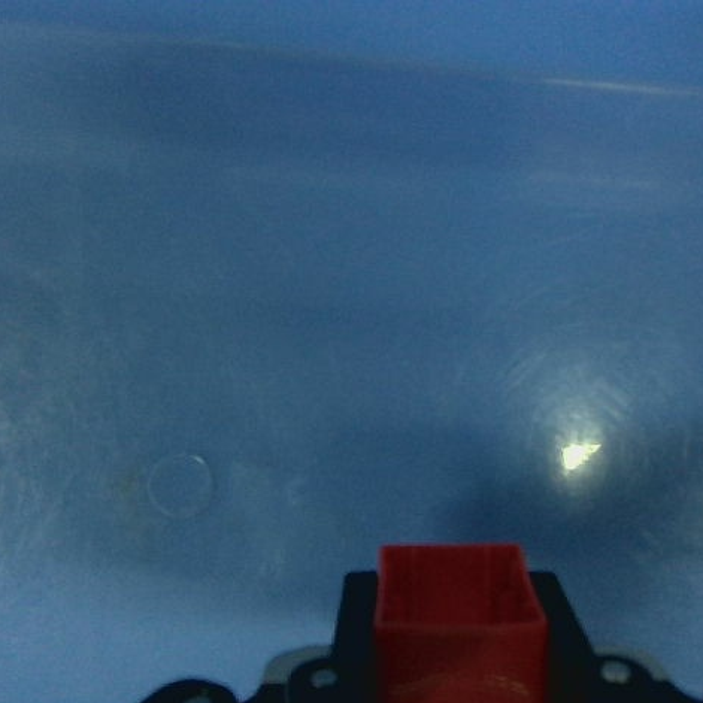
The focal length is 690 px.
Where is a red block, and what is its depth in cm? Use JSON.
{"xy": [461, 633], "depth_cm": 12.8}
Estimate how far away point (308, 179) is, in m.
0.17
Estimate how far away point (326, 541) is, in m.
0.18
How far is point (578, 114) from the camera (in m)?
0.18
